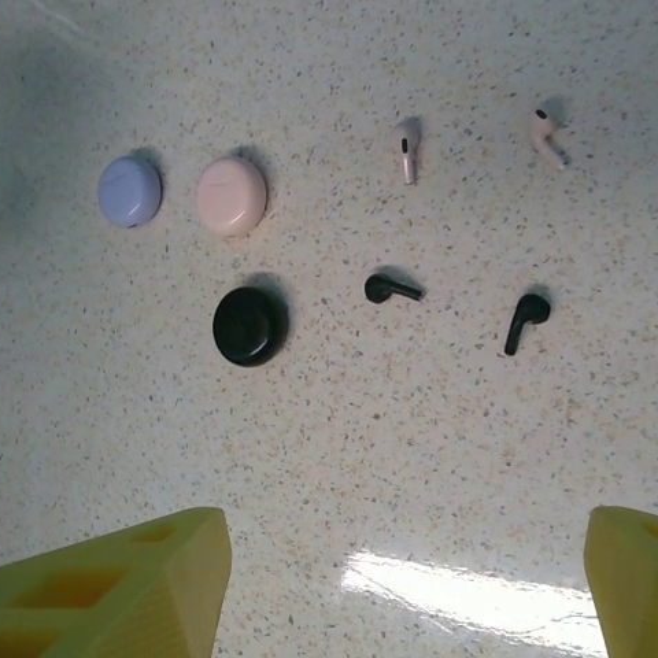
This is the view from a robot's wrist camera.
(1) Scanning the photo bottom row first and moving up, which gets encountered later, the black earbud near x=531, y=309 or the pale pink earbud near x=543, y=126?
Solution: the pale pink earbud
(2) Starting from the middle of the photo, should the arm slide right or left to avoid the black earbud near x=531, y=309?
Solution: left
